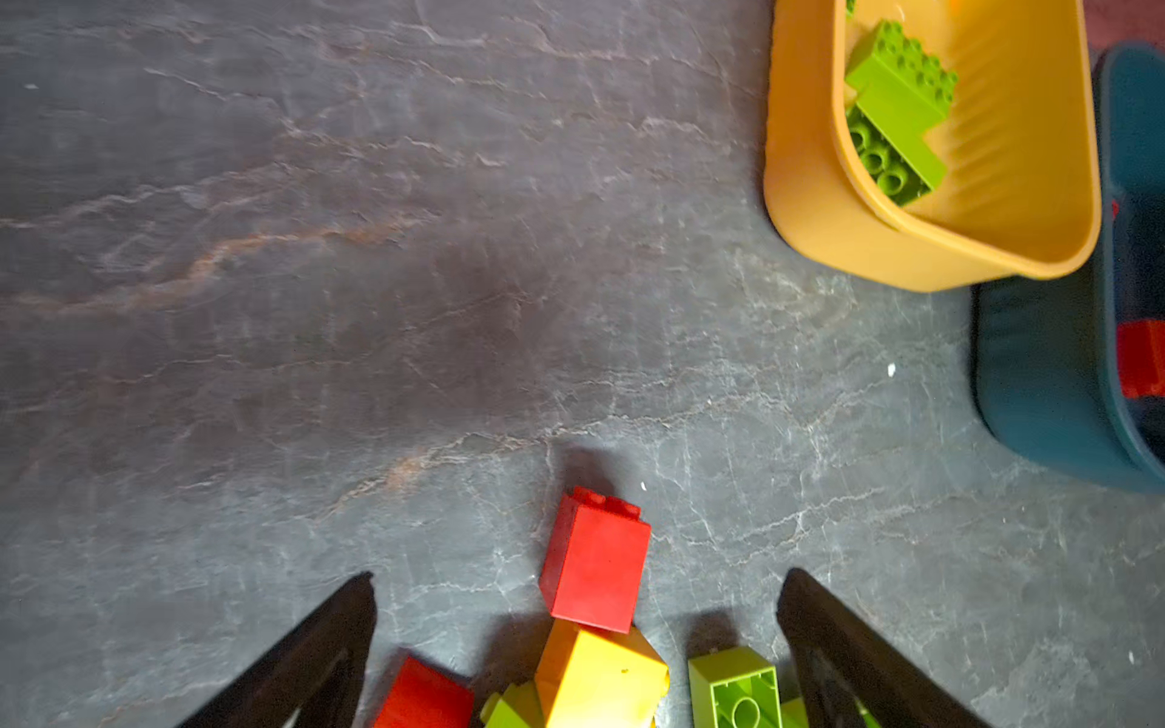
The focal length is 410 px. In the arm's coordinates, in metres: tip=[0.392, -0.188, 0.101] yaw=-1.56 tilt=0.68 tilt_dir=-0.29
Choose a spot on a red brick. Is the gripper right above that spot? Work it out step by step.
Red brick: pixel (595, 562)
Spot straight below the gripper: (525, 523)
Gap right in the image ≈ 0.024 m
Gap up in the image ≈ -0.009 m
Image right, in the arm's axes = (cos(yaw), sin(yaw)) = (cos(-1.56), sin(-1.56)) = (0.011, -1.000)
Image up, in the arm's axes = (-sin(yaw), cos(yaw)) = (1.000, 0.011)
Move = gap right * image right + gap up * image up = 0.024 * (0.011, -1.000) + (-0.009) * (1.000, 0.011) = (-0.009, -0.024) m
New position = tip + move = (0.392, -0.188) + (-0.009, -0.024) = (0.383, -0.212) m
Length of the move = sqrt((-0.009)^2 + (-0.024)^2) = 0.026 m
Lined up (within 0.02 m)? 0.026 >= 0.02, so no
